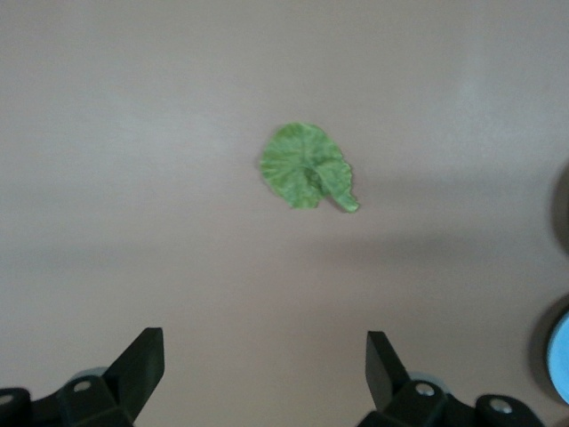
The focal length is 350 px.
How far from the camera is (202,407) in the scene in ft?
1.731

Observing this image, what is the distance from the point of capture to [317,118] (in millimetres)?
461

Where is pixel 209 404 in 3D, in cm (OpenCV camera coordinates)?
(-12.0, 28.8, 52.7)

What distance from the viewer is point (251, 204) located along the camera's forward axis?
479 millimetres

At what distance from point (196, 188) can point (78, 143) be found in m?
0.173

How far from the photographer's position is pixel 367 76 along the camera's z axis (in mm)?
451

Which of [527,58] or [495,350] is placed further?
[495,350]

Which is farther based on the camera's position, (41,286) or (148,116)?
(41,286)

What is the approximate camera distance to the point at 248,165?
471 millimetres

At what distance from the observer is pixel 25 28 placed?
1.468 ft

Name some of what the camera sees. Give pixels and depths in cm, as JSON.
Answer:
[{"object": "lettuce leaf", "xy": [307, 166], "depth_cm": 46.2}]

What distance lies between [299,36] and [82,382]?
17.67 inches

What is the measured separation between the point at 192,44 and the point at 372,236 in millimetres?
353

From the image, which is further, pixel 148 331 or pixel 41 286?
pixel 41 286

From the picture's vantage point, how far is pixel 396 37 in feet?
1.454

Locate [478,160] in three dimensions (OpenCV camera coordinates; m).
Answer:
(0.260, -0.077, 0.465)

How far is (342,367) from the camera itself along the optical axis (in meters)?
0.514

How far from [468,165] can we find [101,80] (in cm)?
50.8
